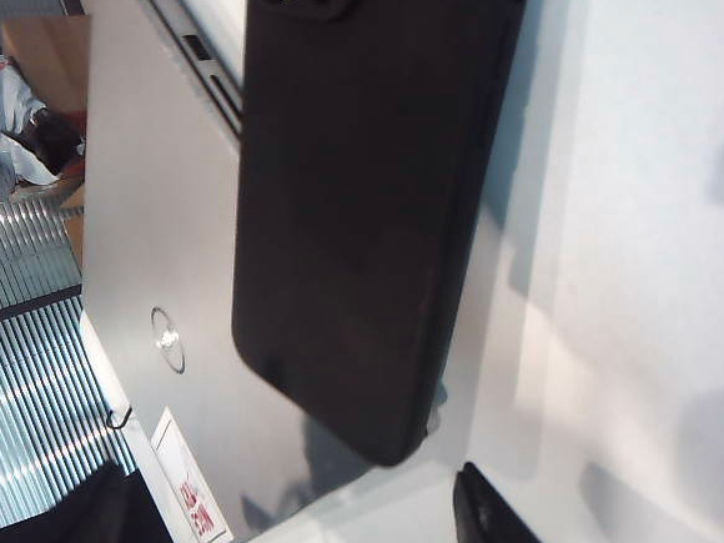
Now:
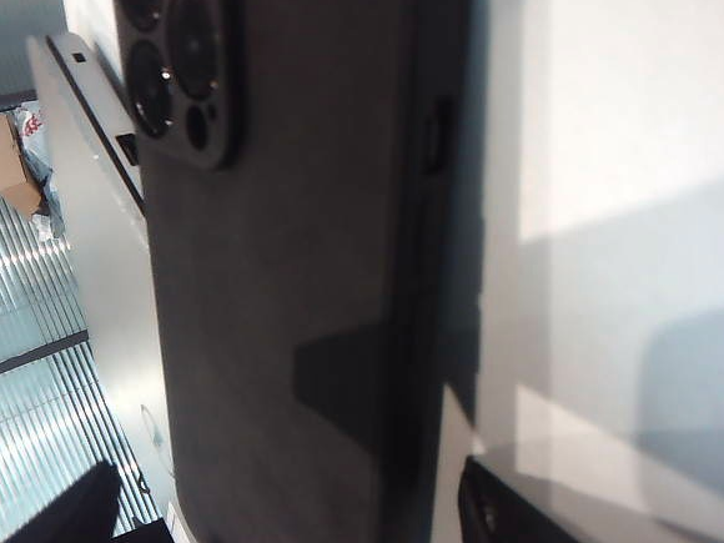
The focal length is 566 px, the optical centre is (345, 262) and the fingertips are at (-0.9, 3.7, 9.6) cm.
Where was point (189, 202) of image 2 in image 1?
[297, 55]
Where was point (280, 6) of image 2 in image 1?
out of view
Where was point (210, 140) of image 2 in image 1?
out of view
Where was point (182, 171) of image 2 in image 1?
[295, 28]
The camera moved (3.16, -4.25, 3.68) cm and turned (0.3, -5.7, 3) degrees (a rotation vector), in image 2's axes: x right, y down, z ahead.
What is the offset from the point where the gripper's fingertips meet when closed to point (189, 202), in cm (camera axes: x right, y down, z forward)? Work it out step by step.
Match in image 1: (297, 55)
Lens distortion: small
Without the rotation = (297, 55) rotated by (-0.3, 5.7, -3) degrees = (343, 61)
Disparity in x = 343 - 189 = 154 px
Pixels from centre = 343 - 345 = -2 px
Depth = (focal length * move right - pixels from centre * move ahead) / disparity = (566 * 3.16 - (-2) * 3.68) / 154 = (1788.56 - (-7.36)) / 154 = 1795.92 / 154 = 11.7 cm
Right of the camera = (x - centre x) * depth / focal length = (189 - 345) * 11.7 / 566 = -3.2 cm
Down from the camera = (y - centre y) * depth / focal length = (202 - 262) * 11.7 / 566 = -1.2 cm
Offset = (right, down, depth) - fingertips = (-3.2, -1.2, 11.7) - (-0.9, 3.7, 9.6) = (-2.3, -4.9, 2.1) cm
Between the fingers? no
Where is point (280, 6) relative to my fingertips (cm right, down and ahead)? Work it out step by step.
Match in image 1: out of view, so can't triangulate
Estimated depth ≈ 8.0 cm
Right of the camera = (x - centre x) * depth / focal length = (280 - 345) * 8.0 / 566 = -0.9 cm
Down from the camera = (y - centre y) * depth / focal length = (6 - 262) * 8.0 / 566 = -3.6 cm
Offset = (right, down, depth) - fingertips = (-0.9, -3.6, 8.0) - (-0.9, 3.7, 9.6) = (0.0, -7.3, -1.6) cm
Between the fingers? no
